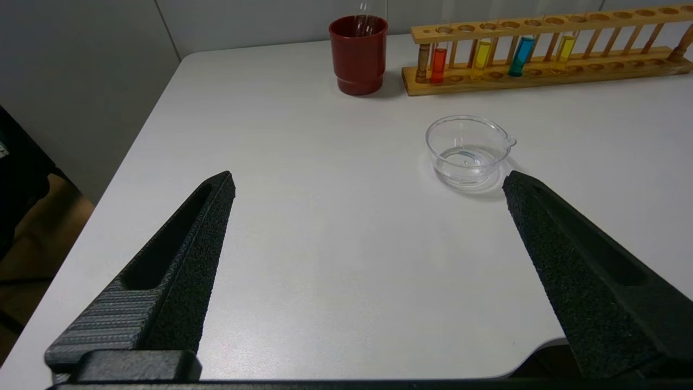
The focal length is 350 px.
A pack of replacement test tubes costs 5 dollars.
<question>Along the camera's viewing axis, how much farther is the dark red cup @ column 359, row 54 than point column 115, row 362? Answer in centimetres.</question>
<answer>40.8 cm</answer>
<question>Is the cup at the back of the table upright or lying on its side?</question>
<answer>Upright</answer>
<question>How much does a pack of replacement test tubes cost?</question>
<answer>5 dollars</answer>
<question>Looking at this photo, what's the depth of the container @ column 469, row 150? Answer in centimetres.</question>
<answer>41.4 cm</answer>
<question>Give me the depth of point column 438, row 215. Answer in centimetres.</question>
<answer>35.3 cm</answer>
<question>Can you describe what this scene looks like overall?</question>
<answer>A robot gripper with two dark, rough-textured fingers is held over a white table. Toward the back there are a cup, a small see-through dish with a spout, and a wooden rack holding tubes of coloured liquid. Most of the tabletop is bare.</answer>
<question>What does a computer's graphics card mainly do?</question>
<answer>It processes and produces the images that are shown on the screen.</answer>
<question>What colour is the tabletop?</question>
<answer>The tabletop is white.</answer>
